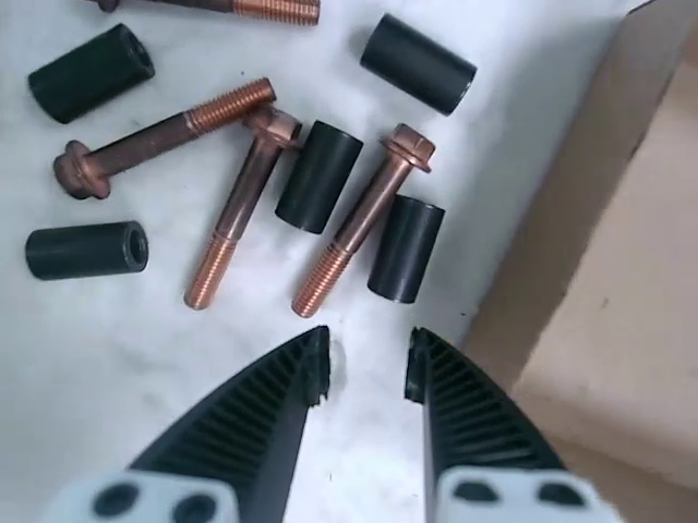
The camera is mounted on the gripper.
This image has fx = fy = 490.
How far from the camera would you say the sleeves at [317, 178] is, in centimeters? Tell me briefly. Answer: The depth of the sleeves at [317, 178] is 16 centimeters.
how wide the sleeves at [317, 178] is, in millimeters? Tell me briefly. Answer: For the sleeves at [317, 178], the width is 17 millimeters.
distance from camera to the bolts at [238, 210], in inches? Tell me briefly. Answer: Seen from the camera, the bolts at [238, 210] lies at a depth of 6 inches.
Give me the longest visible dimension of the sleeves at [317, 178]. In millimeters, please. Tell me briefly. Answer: Lengthwise, the sleeves at [317, 178] comes in at around 33 millimeters.
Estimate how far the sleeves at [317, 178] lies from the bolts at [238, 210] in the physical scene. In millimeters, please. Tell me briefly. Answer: Measured in 3D, the distance from the bolts at [238, 210] to the sleeves at [317, 178] is 29 millimeters.
